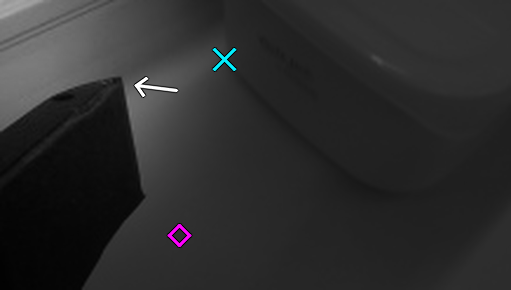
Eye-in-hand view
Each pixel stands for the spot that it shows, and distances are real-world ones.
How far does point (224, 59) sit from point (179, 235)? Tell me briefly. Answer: Around 8 cm, point to point.
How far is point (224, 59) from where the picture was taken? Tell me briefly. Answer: Estimated at 21 cm.
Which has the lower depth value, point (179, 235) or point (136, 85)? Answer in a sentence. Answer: That would be point (179, 235).
